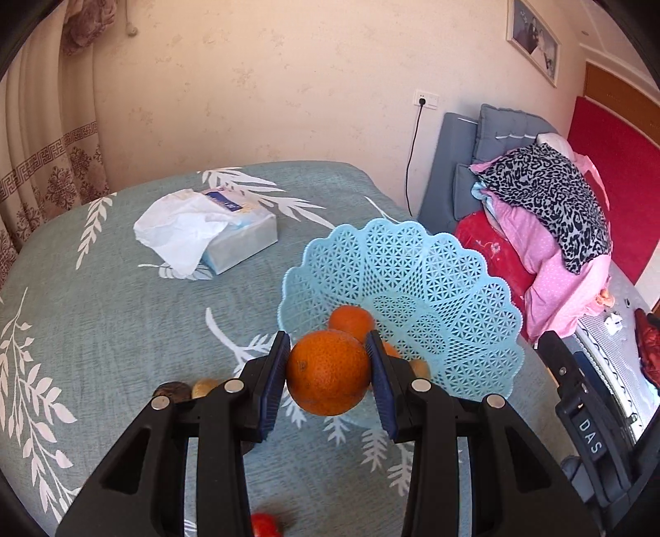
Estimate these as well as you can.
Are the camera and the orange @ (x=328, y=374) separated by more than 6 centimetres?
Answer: Yes
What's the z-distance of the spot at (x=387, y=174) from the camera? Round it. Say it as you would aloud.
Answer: One hundred thirty centimetres
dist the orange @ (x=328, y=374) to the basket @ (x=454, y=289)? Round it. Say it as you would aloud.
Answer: Twenty-one centimetres
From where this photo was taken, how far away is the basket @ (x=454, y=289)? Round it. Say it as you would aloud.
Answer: Twenty-five centimetres
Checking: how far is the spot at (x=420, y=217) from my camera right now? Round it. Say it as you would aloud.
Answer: One hundred fifty-nine centimetres
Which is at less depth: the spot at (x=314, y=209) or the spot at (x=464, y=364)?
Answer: The spot at (x=464, y=364)
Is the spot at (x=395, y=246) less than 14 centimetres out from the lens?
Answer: No
